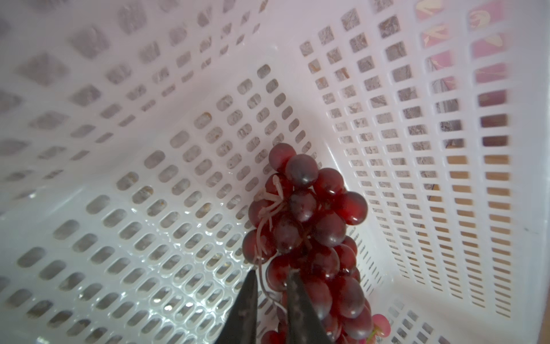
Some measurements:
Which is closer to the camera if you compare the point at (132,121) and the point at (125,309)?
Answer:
The point at (132,121), I think.
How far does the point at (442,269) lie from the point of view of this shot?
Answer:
The point at (442,269) sits about 169 mm away.
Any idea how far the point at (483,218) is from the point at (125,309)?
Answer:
Around 216 mm.
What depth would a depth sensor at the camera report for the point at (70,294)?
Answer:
Around 95 mm.
